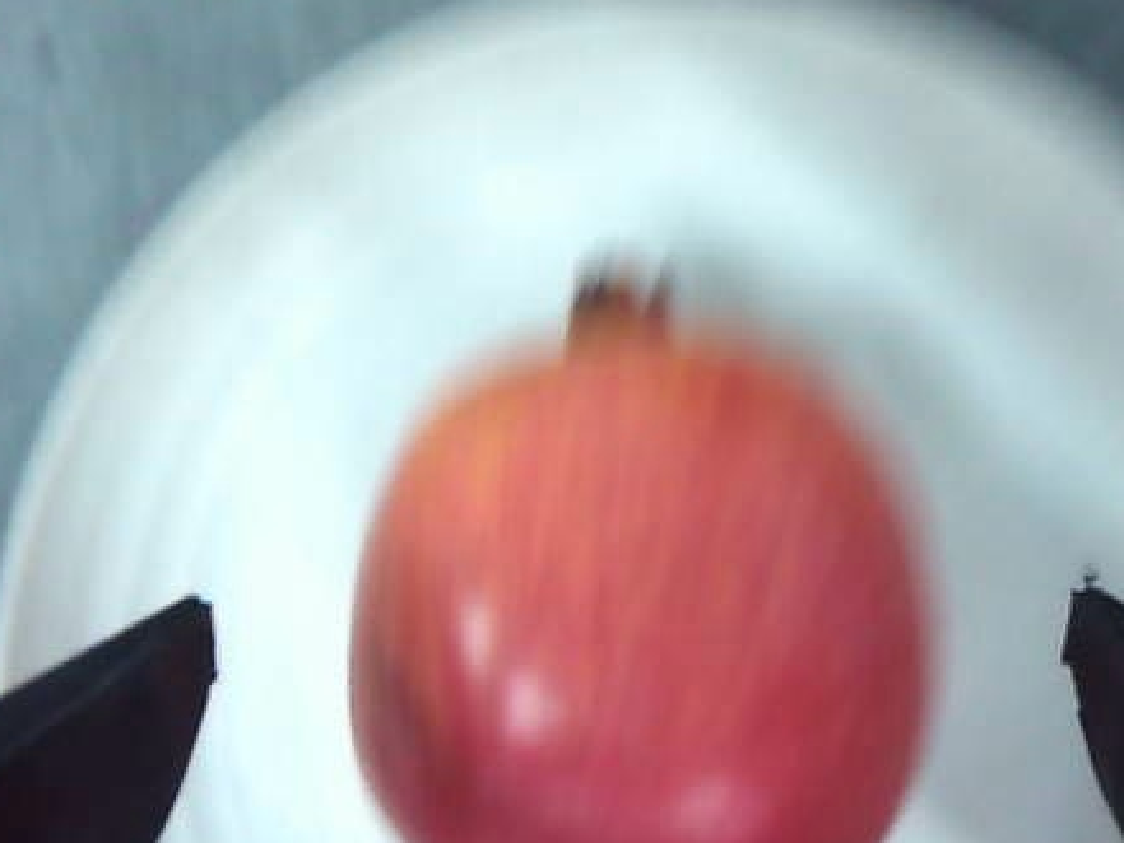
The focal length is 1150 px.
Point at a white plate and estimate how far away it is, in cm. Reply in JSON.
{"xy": [860, 174], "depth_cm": 20.5}
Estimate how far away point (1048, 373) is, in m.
0.193
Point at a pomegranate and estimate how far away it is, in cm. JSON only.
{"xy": [638, 671], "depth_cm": 12.3}
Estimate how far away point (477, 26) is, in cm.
22.3
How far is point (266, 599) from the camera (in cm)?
20.0
